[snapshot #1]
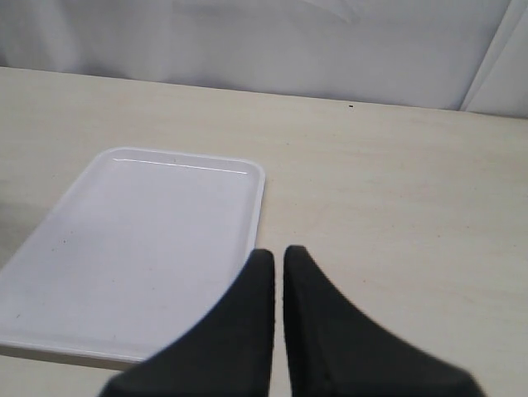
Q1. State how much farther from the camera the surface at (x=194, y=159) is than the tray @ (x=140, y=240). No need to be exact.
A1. about 11 cm

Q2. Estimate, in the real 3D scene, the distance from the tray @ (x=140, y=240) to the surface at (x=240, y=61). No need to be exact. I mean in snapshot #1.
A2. about 39 cm

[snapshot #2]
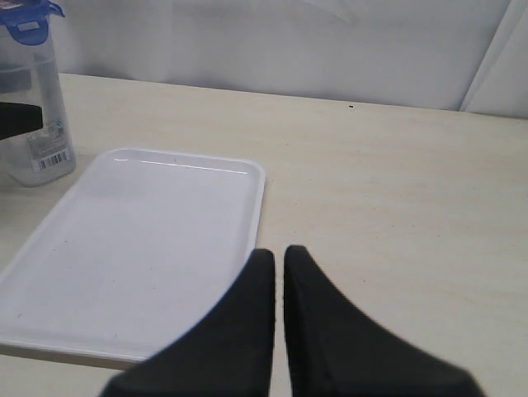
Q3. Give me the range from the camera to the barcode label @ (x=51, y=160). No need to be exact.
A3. about 44 cm

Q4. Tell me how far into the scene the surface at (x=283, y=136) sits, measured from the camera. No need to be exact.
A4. about 57 cm

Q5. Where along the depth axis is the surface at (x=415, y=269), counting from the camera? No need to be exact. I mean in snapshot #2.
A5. about 38 cm

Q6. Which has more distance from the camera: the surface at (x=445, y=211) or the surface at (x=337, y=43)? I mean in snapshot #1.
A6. the surface at (x=337, y=43)

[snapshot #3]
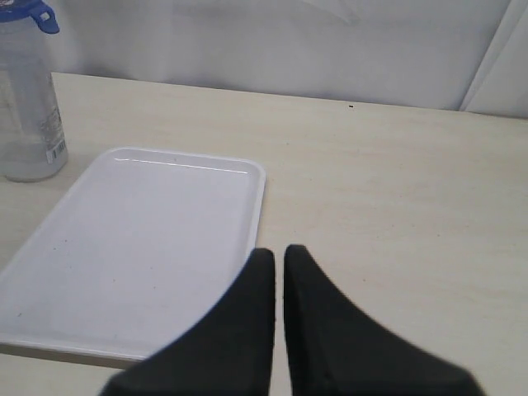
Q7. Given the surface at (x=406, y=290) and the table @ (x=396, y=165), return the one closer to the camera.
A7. the surface at (x=406, y=290)

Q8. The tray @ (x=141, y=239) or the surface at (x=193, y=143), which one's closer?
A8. the tray @ (x=141, y=239)

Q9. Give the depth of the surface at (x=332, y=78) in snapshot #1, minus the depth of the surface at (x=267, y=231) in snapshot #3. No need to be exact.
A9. 27 cm

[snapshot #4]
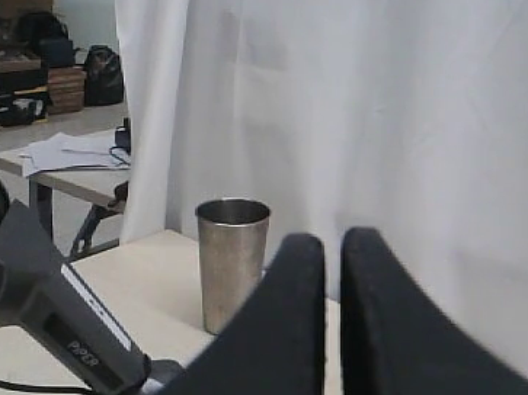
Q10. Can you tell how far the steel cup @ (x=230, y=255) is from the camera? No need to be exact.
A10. about 82 cm

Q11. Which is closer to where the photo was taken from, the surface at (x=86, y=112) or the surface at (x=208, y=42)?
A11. the surface at (x=208, y=42)

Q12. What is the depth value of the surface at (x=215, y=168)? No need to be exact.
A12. about 106 cm

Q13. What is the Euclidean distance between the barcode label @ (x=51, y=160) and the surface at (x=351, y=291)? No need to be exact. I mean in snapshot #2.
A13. about 34 cm

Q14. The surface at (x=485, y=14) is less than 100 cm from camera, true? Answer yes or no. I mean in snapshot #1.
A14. yes

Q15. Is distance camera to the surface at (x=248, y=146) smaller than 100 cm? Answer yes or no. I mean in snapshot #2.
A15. yes

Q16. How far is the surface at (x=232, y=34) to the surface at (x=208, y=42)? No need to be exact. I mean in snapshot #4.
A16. about 5 cm

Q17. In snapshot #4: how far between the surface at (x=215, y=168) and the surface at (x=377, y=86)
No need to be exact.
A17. about 31 cm

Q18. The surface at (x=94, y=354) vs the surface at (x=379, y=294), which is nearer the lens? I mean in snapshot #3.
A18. the surface at (x=94, y=354)

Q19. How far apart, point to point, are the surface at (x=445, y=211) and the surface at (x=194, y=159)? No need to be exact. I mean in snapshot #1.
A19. about 30 cm

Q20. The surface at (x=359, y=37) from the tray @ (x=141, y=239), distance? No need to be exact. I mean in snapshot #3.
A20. about 45 cm

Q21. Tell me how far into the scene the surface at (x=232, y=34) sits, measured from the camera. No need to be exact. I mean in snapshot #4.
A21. about 98 cm

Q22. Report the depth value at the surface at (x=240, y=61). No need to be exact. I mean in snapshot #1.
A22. about 67 cm

